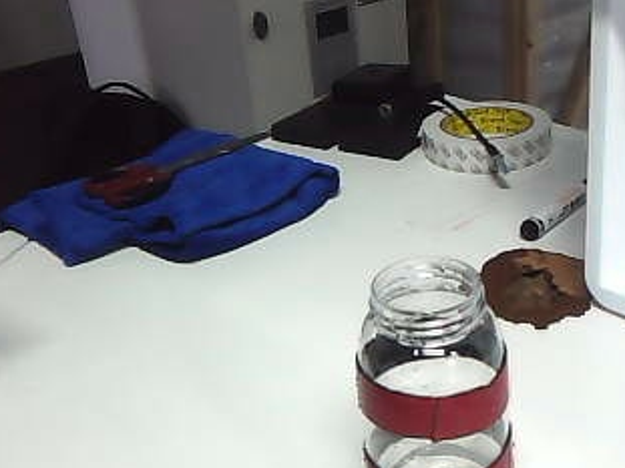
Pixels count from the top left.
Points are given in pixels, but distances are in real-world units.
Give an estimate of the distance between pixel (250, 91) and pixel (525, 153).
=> 137.9 cm
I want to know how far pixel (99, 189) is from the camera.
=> 76.3 cm
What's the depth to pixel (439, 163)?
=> 80.8 cm
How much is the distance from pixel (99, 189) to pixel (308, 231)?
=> 17.8 cm
